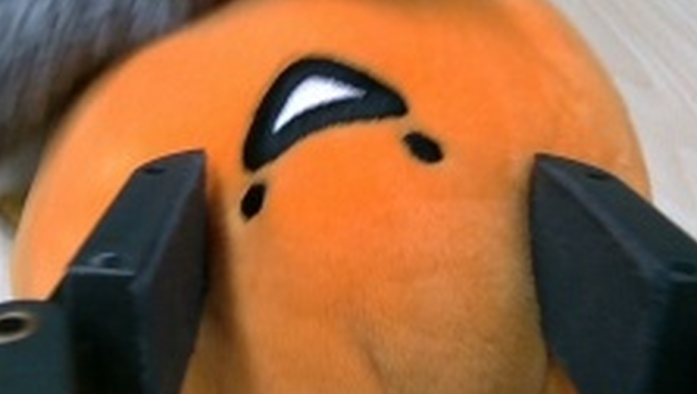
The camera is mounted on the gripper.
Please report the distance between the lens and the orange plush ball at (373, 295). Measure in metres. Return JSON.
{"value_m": 0.083}
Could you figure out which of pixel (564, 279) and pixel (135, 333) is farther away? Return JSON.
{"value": "pixel (564, 279)"}
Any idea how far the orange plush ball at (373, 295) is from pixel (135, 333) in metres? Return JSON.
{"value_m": 0.030}
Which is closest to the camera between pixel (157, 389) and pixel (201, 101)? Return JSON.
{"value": "pixel (157, 389)"}
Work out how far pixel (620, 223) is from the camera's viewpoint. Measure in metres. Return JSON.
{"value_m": 0.076}
